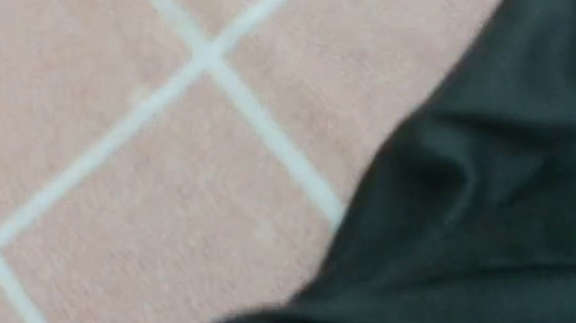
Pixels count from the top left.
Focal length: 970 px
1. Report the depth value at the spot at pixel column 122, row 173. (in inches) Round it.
6
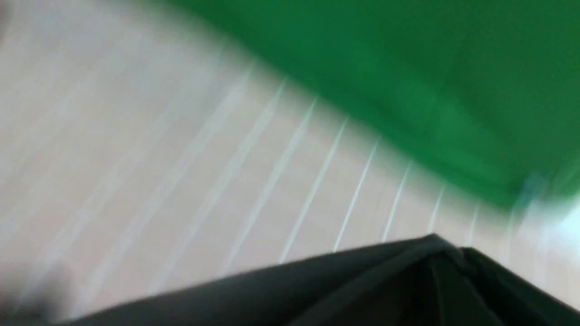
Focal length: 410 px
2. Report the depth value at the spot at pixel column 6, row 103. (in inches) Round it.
18
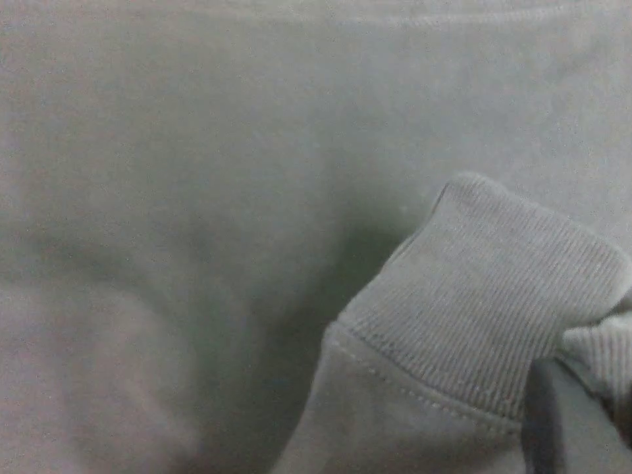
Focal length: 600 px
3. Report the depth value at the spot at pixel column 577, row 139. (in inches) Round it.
9
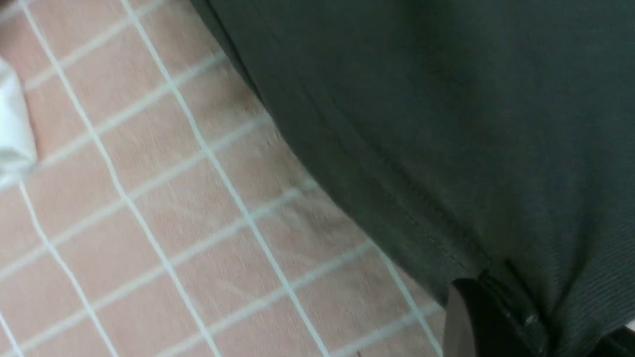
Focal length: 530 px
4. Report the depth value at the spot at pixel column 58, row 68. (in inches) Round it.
11
